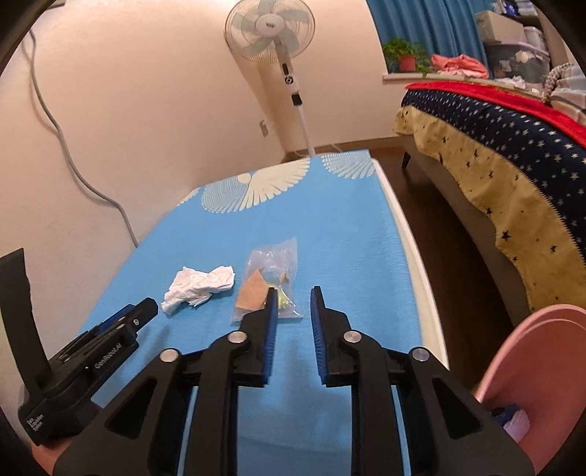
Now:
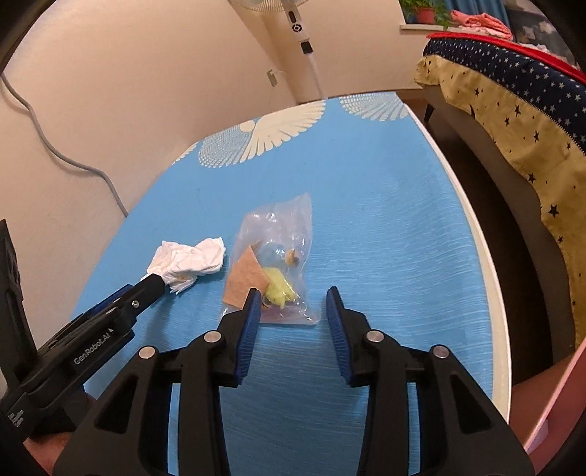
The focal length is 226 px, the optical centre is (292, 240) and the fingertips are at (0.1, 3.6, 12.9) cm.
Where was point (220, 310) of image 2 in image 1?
[230, 317]
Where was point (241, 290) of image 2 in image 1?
[252, 298]
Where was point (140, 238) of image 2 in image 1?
[154, 265]
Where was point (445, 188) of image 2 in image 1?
[393, 231]
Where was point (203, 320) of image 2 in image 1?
[216, 327]
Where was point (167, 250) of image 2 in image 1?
[187, 273]
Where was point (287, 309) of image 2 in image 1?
[280, 310]
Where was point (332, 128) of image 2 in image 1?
[314, 184]
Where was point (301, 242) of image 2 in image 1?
[290, 268]
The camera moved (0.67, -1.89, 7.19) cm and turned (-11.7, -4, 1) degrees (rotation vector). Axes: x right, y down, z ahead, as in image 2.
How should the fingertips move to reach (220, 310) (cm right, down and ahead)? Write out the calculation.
In image 1: (230, 317)
Lens distortion: small
With the camera's turn undone = (230, 317) rotated by (11.7, 4, -1) degrees = (250, 268)
Parallax in y = 268 - 310 = -42 px
Pixels from centre = 268 - 240 = 28 px
Depth = (focal length · move down - pixels from centre · move ahead) / parallax = (226 · (-1.89) - 28 · 7.19) / (-42) = (-427.14 - 201.32) / (-42) = -628.46 / (-42) = 15.0 cm
Right of the camera ≈ -5.2 cm
Down from the camera ≈ 5.0 cm
From the fingertips = (right, down, depth) - fingertips = (-5.2, 5.0, 15.0) - (0.1, 3.6, 12.9) = (-5.3, 1.4, 2.1) cm
Between the fingers? no
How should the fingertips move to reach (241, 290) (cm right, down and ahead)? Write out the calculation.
In image 1: (252, 298)
Lens distortion: small
With the camera's turn undone = (252, 298) rotated by (11.7, 4, -1) degrees = (270, 251)
Parallax in y = 251 - 290 = -39 px
Pixels from centre = 251 - 240 = 11 px
Depth = (focal length · move down - pixels from centre · move ahead) / parallax = (226 · (-1.89) - 11 · 7.19) / (-39) = (-427.14 - 79.09) / (-39) = -506.23 / (-39) = 13.0 cm
Right of the camera ≈ -3.1 cm
Down from the camera ≈ 2.9 cm
From the fingertips = (right, down, depth) - fingertips = (-3.1, 2.9, 13.0) - (0.1, 3.6, 12.9) = (-3.2, -0.7, 0.1) cm
Between the fingers? maybe
